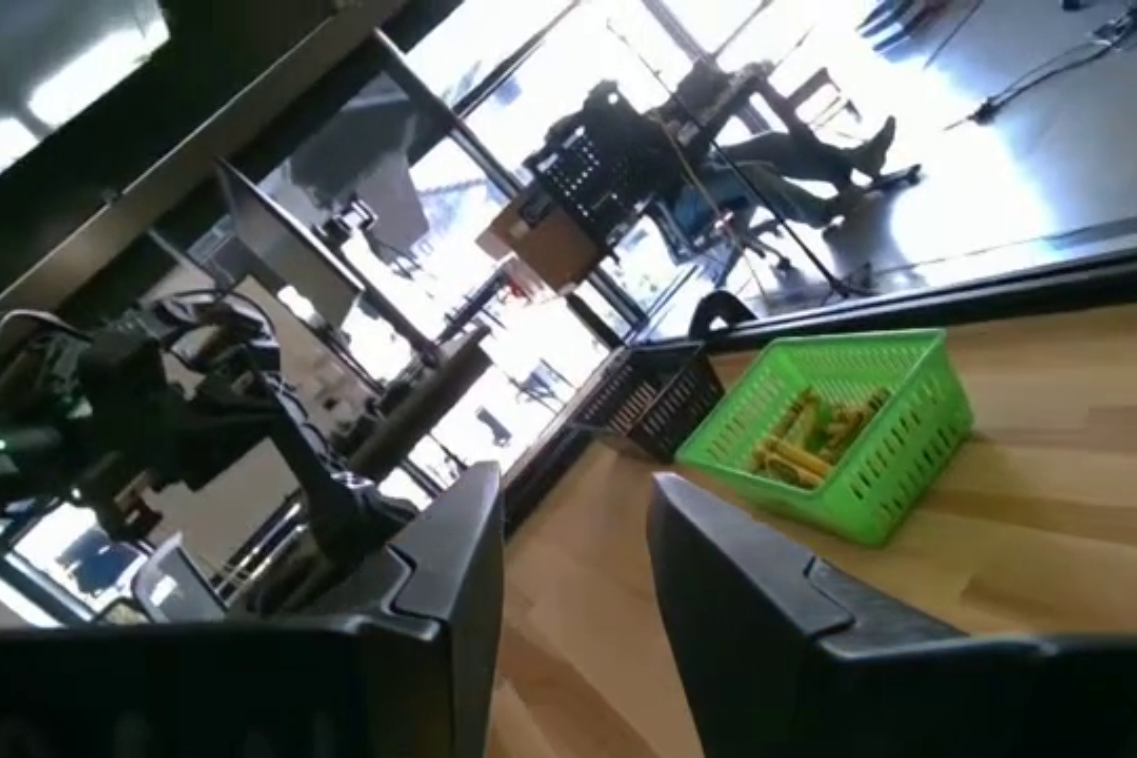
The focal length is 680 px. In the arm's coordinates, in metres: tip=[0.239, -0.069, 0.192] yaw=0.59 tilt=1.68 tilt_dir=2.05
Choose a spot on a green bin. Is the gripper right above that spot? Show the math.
Green bin: pixel (849, 365)
Spot straight below the gripper: below the image
Offset right in the image ~ 0.109 m
Offset up in the image ~ 0.308 m
Image right, in the arm's axes = (cos(yaw), sin(yaw)) = (cos(0.59), sin(0.59)) = (0.831, 0.556)
Image up, in the arm's axes = (-sin(yaw), cos(yaw)) = (-0.556, 0.831)
Move = offset right * image right + offset up * image up = 0.109 * (0.831, 0.556) + 0.308 * (-0.556, 0.831) = (-0.081, 0.317) m
New position = tip + move = (0.239, -0.069) + (-0.081, 0.317) = (0.158, 0.248) m
Length of the move = sqrt((-0.081)**2 + 0.317**2) = 0.327 m
Lined up (within 0.02 m)? 0.327 >= 0.02, so no
